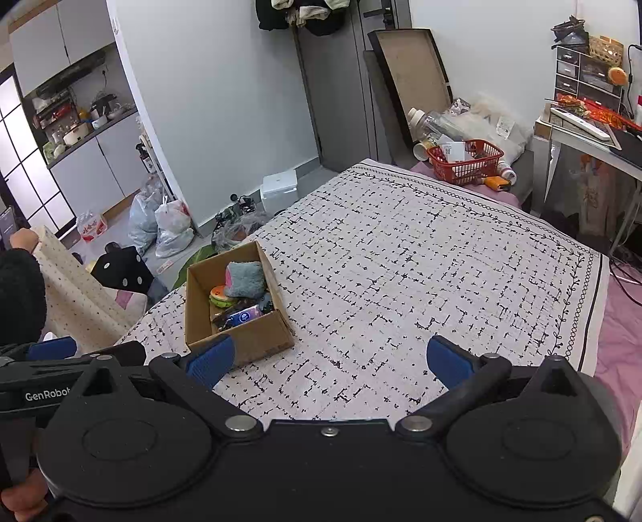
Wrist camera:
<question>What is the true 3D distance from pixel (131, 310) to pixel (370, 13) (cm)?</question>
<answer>160.9 centimeters</answer>
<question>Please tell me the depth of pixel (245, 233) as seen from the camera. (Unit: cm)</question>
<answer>142.0 centimeters</answer>
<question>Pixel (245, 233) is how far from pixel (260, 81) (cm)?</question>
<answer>82.6 centimeters</answer>
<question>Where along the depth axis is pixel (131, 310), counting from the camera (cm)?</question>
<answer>103.9 centimeters</answer>
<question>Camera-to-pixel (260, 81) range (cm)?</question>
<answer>135.5 centimeters</answer>
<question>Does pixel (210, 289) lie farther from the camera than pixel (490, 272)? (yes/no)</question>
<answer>yes</answer>
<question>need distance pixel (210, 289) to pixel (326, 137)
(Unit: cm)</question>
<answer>142.9 centimeters</answer>
